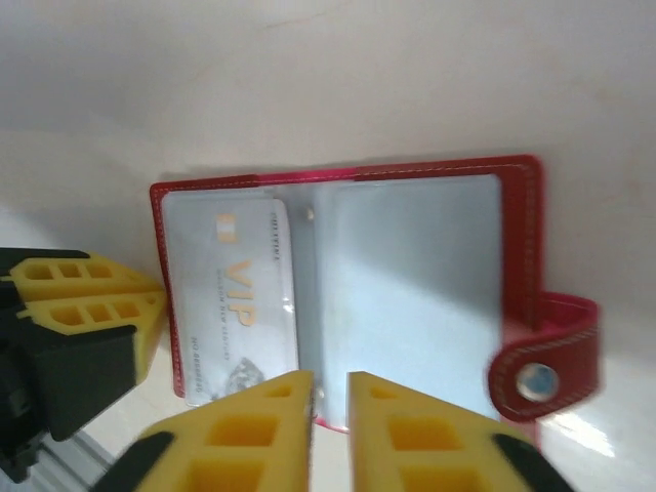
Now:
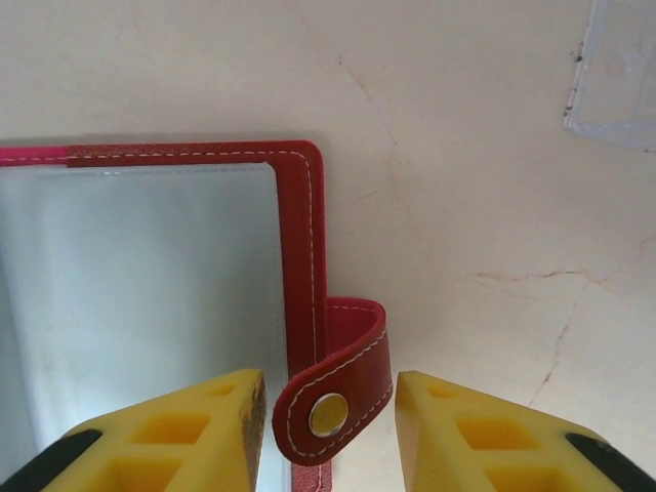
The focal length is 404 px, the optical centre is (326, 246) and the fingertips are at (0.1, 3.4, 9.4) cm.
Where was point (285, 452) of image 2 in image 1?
[495, 402]
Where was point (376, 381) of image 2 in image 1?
[586, 370]
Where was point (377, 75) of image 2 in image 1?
[619, 89]
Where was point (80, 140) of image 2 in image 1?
[364, 163]
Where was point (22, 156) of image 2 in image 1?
[330, 175]
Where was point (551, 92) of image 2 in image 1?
out of view
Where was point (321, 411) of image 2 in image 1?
[530, 377]
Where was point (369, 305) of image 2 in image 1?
[584, 304]
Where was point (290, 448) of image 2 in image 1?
[499, 400]
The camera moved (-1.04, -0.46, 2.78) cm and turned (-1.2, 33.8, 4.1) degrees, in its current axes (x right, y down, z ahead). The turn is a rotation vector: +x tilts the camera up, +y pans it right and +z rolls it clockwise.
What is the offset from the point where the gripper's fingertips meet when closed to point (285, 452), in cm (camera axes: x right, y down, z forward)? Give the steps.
Same point in image 1: (495, 402)
Lens distortion: small
Corrected for the turn = (495, 402) rotated by (1.2, -33.8, -4.1) degrees = (256, 379)
Parallax in y = 379 - 452 = -73 px
Pixels from centre = 379 - 246 = 133 px
Depth = (focal length · move down - pixels from centre · move ahead) / parallax = (404 · (-0.46) - 133 · 2.78) / (-73) = (-185.84 - 369.74) / (-73) = -555.58 / (-73) = 7.6 cm
Right of the camera = (x - centre x) · depth / focal length = (285 - 326) · 7.6 / 404 = -0.8 cm
Down from the camera = (y - centre y) · depth / focal length = (452 - 246) · 7.6 / 404 = 3.9 cm
From the fingertips = (right, down, depth) - fingertips = (-0.8, 3.9, 7.6) - (0.1, 3.4, 9.4) = (-0.9, 0.5, -1.8) cm
Between the fingers? yes
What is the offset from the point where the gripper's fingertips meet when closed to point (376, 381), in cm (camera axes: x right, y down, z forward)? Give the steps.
Same point in image 1: (586, 370)
Lens distortion: small
Corrected for the turn = (586, 370) rotated by (1.2, -33.8, -4.1) degrees = (325, 333)
Parallax in x = 325 - 376 = -51 px
Pixels from centre = 325 - 326 = -1 px
Depth = (focal length · move right - pixels from centre · move ahead) / parallax = (404 · (-1.04) - (-1) · 2.78) / (-51) = (-420.16 - (-2.78)) / (-51) = -417.38 / (-51) = 8.2 cm
Right of the camera = (x - centre x) · depth / focal length = (376 - 326) · 8.2 / 404 = 1.0 cm
Down from the camera = (y - centre y) · depth / focal length = (381 - 246) · 8.2 / 404 = 2.7 cm
From the fingertips = (right, down, depth) - fingertips = (1.0, 2.7, 8.2) - (0.1, 3.4, 9.4) = (0.9, -0.7, -1.2) cm
Between the fingers? maybe
